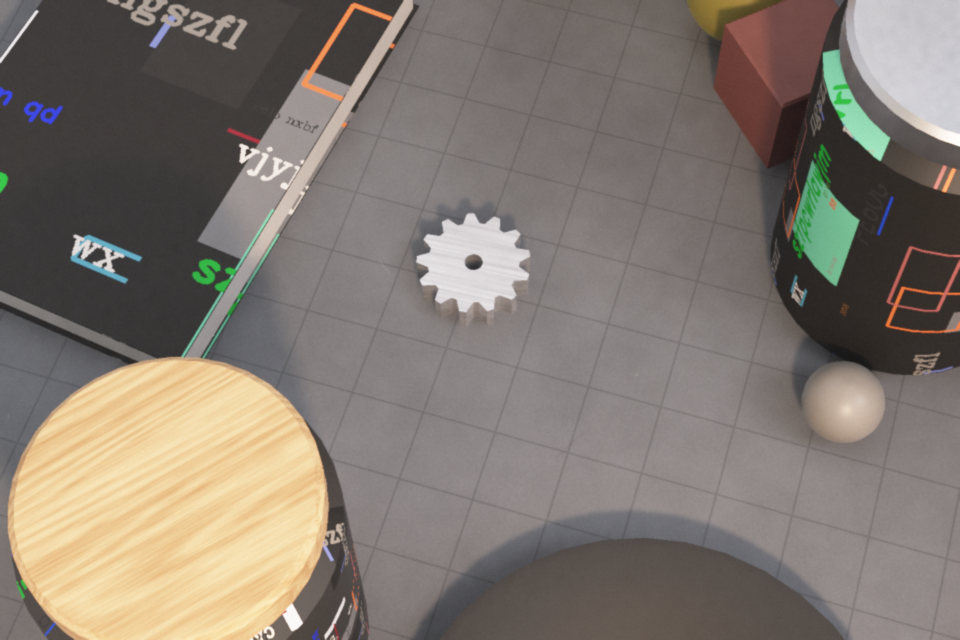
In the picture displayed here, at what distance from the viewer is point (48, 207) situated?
607mm

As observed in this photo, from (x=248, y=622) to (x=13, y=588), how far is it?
0.162 metres

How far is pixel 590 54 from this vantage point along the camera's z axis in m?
0.657

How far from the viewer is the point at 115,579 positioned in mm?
432

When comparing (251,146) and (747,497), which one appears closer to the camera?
(747,497)

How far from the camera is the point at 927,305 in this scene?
54.1cm

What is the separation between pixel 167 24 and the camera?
64.4 centimetres

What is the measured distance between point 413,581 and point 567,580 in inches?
2.04

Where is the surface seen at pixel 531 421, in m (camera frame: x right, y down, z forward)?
(0.018, 0.035, 0.585)

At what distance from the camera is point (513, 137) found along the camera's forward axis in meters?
0.640

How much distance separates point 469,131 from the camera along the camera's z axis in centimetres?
64.1

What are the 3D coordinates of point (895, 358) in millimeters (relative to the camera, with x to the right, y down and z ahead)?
(139, 13, 575)

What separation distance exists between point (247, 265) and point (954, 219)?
24.5 centimetres

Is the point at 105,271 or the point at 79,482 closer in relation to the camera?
the point at 79,482

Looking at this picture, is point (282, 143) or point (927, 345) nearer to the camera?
point (927, 345)

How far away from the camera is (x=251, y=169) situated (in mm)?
613

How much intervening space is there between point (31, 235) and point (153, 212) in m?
0.043
